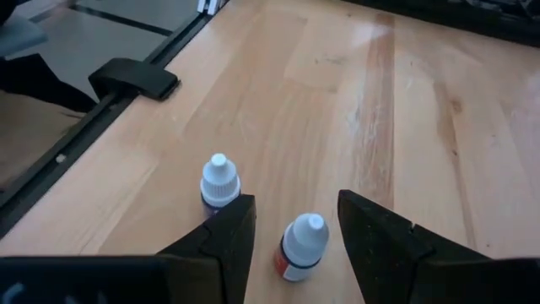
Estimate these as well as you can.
[request] how far should the hand go to the side and up or down to be in front of the small white-capped food coloring bottle located at (300,245)
Give it in cm. Reply in plain English.
[reply] 0.0 cm right and 1.3 cm down in the gripper's own frame.
